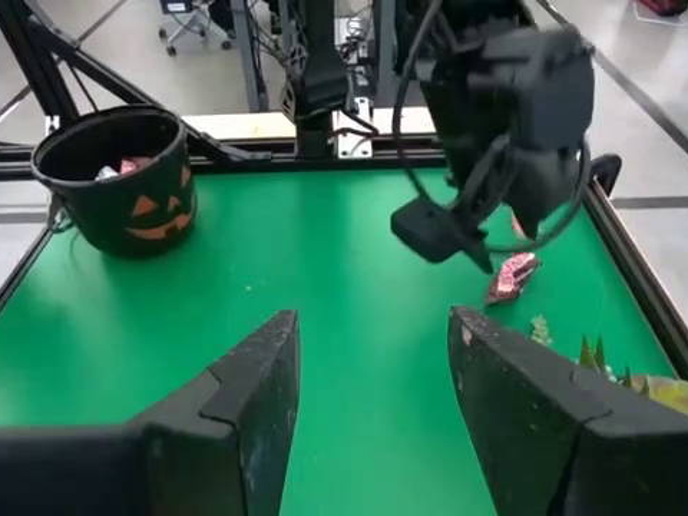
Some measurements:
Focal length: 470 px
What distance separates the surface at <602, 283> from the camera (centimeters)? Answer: Approx. 52.6 cm.
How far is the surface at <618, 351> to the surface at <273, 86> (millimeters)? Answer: Approx. 2095 mm.
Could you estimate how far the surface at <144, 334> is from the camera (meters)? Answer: Approx. 0.500 m.
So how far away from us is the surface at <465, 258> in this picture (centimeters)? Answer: Approx. 56.4 cm.
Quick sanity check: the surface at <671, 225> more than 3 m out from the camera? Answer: No.
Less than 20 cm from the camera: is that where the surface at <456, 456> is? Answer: No.
